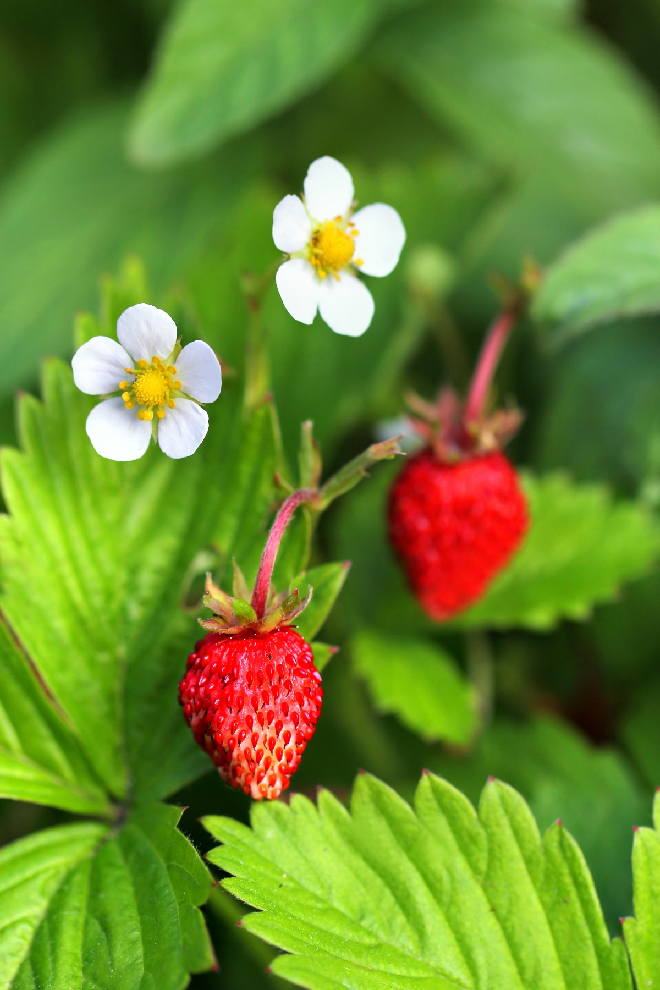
**What depth would a depth sensor at the camera report for the white strawberry flower @ (333, 248)? No need to be exact. Use a full sentence.**
Looking through the camera, the white strawberry flower @ (333, 248) is about 13 cm away.

**Which is the more distant of the flower stem @ (256, 335) and the pink stalk @ (274, 548)? Use a full sentence.**
From the camera's viewpoint, the farther of the flower stem @ (256, 335) and the pink stalk @ (274, 548) is the flower stem.

**Is the breadth of the red strawberry berry @ (252, 706) smaller than 2.3 cm? Return a boolean.**
True

**For this image, determine the depth of the red strawberry berry @ (252, 706). No need to be exact. Use a full sentence.**
The range from the camera to the red strawberry berry @ (252, 706) is 12 cm.

